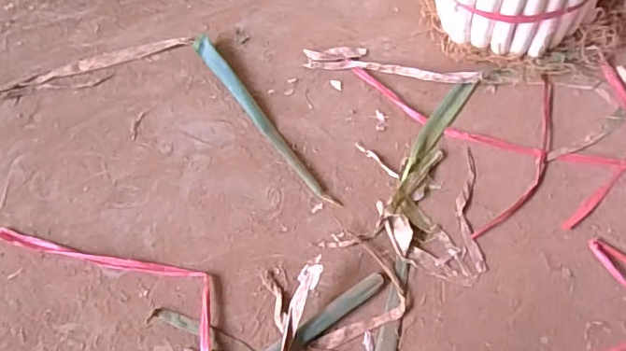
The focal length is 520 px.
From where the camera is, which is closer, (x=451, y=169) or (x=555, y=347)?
(x=555, y=347)

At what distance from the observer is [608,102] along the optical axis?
640 mm

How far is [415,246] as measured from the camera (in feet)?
1.90

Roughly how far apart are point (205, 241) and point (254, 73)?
22.6cm

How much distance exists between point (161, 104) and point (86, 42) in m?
0.15

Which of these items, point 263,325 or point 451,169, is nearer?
point 263,325

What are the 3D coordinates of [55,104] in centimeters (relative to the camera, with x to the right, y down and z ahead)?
(-32.9, -9.1, 66.7)

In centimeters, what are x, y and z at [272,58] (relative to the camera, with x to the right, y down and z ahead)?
(-5.3, -15.4, 68.5)

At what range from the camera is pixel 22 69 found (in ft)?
2.25

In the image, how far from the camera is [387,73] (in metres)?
0.66

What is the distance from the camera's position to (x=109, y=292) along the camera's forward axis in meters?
0.57

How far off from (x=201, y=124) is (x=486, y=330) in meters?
0.41

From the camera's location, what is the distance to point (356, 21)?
2.297ft

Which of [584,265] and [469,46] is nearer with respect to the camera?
[584,265]

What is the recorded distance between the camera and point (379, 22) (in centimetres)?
69.5

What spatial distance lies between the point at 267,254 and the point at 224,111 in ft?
0.63

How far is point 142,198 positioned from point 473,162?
39.1 centimetres

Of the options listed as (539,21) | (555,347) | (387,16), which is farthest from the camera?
(387,16)

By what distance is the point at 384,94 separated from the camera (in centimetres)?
65.4

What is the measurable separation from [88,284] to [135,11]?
0.37 m

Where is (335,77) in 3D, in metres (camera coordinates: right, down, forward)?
(0.029, -0.124, 0.664)

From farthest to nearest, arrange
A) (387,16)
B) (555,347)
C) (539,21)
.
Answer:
1. (387,16)
2. (539,21)
3. (555,347)

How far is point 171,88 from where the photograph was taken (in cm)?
66.9
